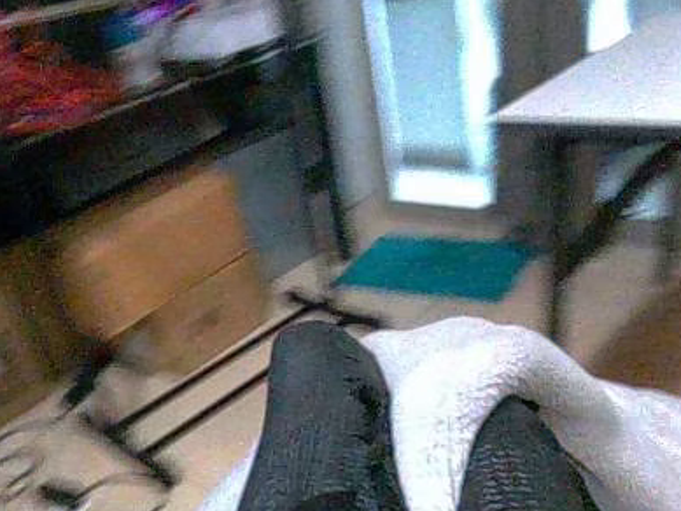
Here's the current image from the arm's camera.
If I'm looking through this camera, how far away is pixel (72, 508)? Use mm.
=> 1226 mm
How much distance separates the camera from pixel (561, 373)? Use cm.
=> 8.1 cm
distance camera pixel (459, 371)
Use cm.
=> 7.2 cm
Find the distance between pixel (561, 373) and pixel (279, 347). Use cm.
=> 3.3 cm
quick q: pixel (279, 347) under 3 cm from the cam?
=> no
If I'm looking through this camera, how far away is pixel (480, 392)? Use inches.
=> 2.8 in
